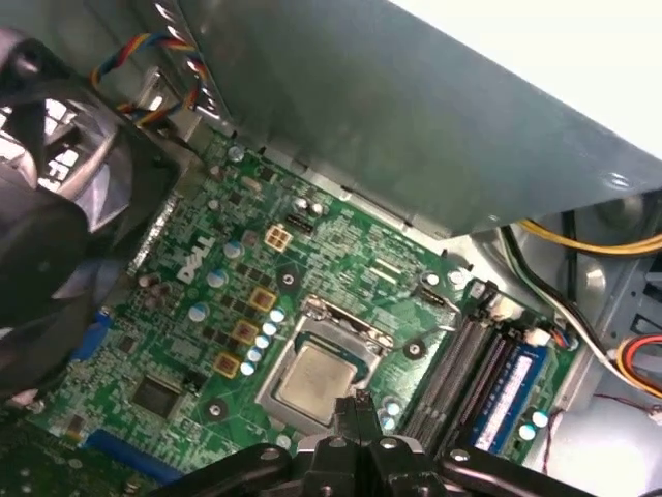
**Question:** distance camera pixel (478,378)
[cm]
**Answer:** 21.1 centimeters

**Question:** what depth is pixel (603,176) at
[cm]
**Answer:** 9.2 centimeters

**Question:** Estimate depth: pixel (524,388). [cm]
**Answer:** 19.2 centimeters

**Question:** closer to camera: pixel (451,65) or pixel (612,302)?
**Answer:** pixel (451,65)

